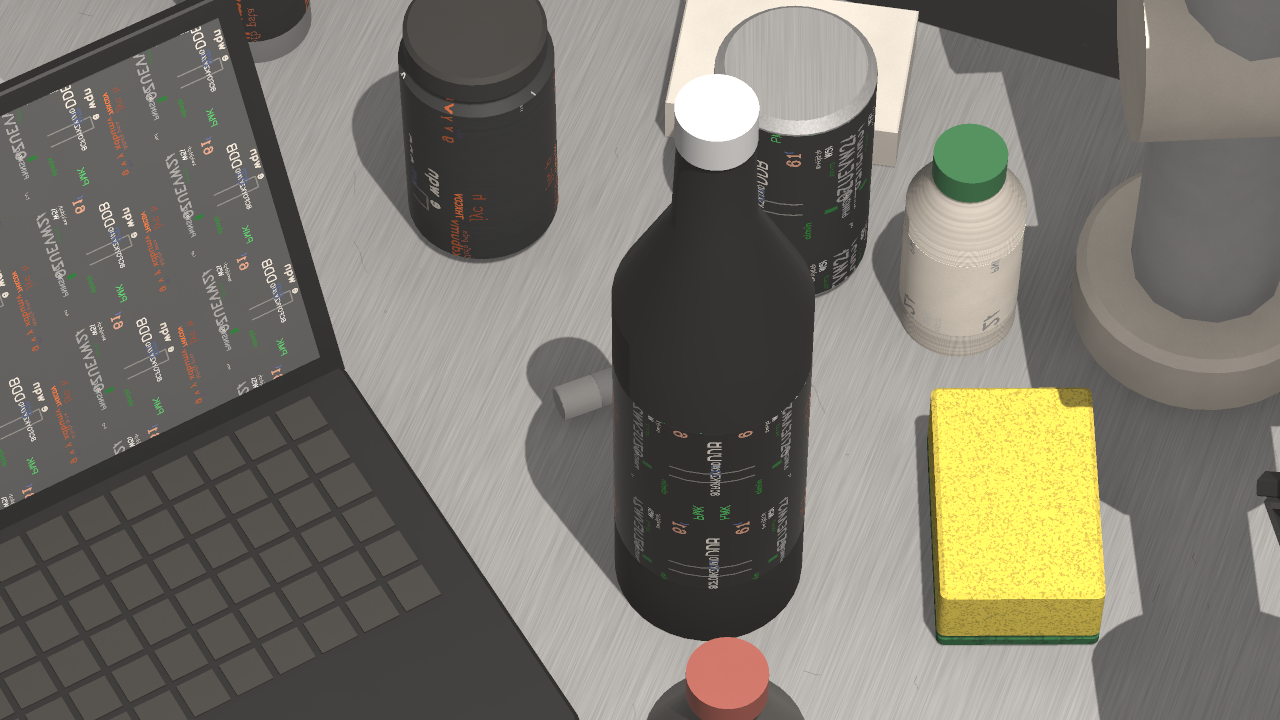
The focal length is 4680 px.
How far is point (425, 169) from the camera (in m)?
1.94
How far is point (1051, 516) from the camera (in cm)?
186.2
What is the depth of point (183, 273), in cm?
187.7
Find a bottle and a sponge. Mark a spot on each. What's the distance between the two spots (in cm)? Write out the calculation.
Bottle: pixel (962, 245), depth ≈ 188.9 cm
Sponge: pixel (1015, 516), depth ≈ 186.2 cm
Offset across the image ≈ 11.0 cm
Depth offset = 188.9 - 186.2 = 2.7 cm
Straight-line distance = √(offset across the image² + depth offset²) = √(11.0² + 2.7²) = 11.3 cm
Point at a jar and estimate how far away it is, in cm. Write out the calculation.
Location: (479, 124)
Edge pixels: (403, 130), (555, 126)
Size in pixels = √((555 - 403)² + (130 - 126)²) = 152 px
Actual size ≈ 6.3 cm
Depth = focal length × actual size / size in pixels = 4680 × 6.3 / 152 = 194.0 cm
